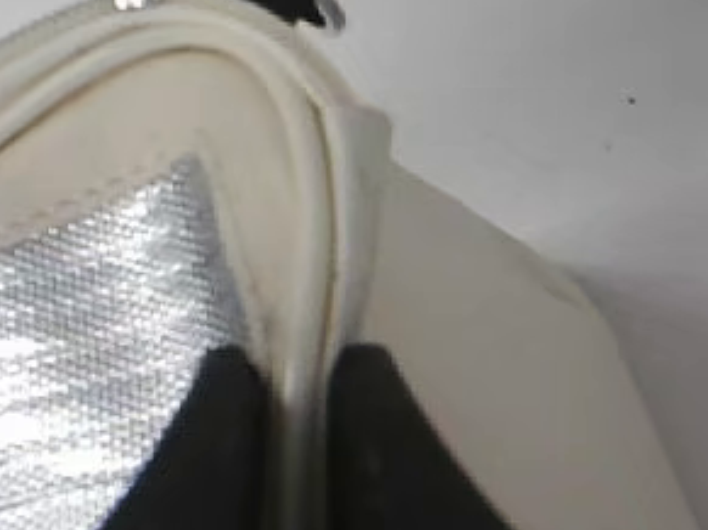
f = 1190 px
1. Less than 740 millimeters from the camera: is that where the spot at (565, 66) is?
yes
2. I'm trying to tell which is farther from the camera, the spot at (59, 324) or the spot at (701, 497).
the spot at (701, 497)
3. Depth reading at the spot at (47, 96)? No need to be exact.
149 millimeters
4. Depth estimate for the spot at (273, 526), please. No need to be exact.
102 millimeters
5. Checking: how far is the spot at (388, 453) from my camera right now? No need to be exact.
96 millimeters
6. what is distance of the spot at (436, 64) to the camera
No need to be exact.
320 millimeters
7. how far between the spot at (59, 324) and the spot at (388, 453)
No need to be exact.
57 millimeters
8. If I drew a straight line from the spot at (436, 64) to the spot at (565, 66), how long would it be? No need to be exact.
36 millimeters
